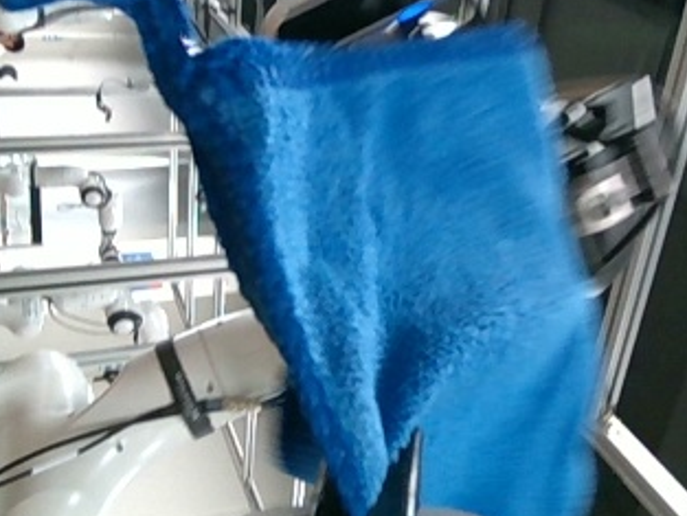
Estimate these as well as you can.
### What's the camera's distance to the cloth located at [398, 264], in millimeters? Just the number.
187

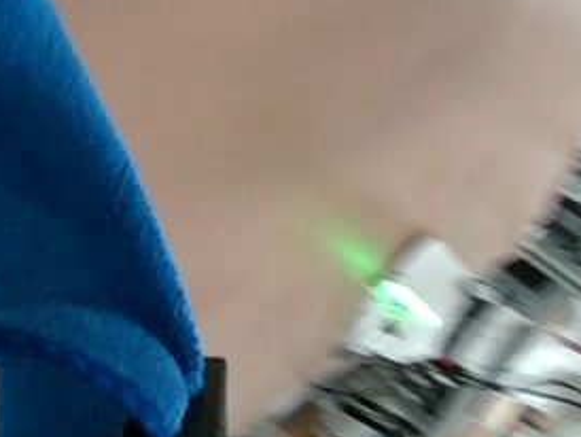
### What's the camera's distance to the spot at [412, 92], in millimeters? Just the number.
918

